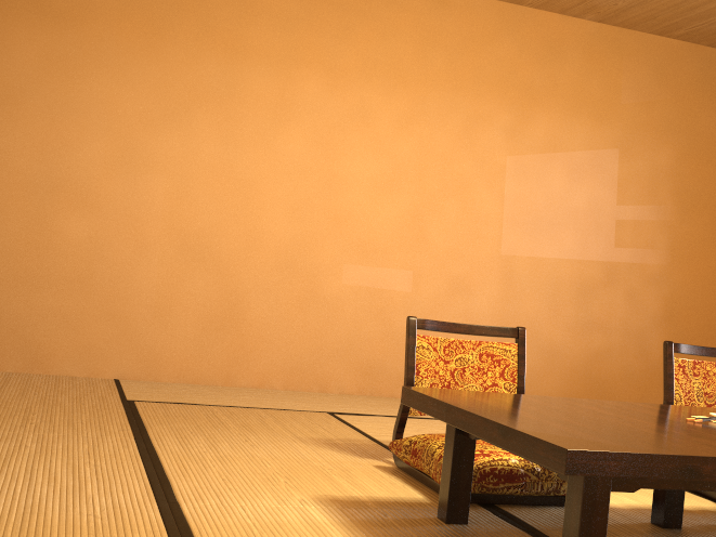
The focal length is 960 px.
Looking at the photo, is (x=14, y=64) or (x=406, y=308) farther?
(x=406, y=308)

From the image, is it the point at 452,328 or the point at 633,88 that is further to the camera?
the point at 633,88

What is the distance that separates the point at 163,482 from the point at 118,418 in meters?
1.17

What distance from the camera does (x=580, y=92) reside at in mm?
6086

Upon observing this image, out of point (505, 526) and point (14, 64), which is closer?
point (505, 526)

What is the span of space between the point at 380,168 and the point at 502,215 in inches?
33.0

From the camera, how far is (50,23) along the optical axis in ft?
17.0

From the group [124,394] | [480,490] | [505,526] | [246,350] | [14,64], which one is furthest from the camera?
[246,350]

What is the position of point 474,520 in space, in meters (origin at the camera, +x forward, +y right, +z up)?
(2.76, 0.34, -0.72)

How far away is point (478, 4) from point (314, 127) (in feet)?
4.30

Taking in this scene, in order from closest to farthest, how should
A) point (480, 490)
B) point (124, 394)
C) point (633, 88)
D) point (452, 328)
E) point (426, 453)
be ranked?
point (480, 490) < point (426, 453) < point (452, 328) < point (124, 394) < point (633, 88)

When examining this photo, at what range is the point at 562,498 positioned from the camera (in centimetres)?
306

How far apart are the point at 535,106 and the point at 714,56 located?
4.62 ft

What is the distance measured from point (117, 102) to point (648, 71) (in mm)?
3377

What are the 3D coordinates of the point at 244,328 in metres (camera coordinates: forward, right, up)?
(5.50, -0.64, -0.34)

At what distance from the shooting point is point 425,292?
580 centimetres

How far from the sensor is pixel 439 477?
2.99 m

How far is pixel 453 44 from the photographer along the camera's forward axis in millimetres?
5833

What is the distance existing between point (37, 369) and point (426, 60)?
283cm

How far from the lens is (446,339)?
3.57 m

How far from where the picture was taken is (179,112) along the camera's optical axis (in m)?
5.38

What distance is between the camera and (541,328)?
6.02 metres

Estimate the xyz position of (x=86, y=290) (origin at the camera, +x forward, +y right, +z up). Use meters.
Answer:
(5.25, -1.46, -0.12)
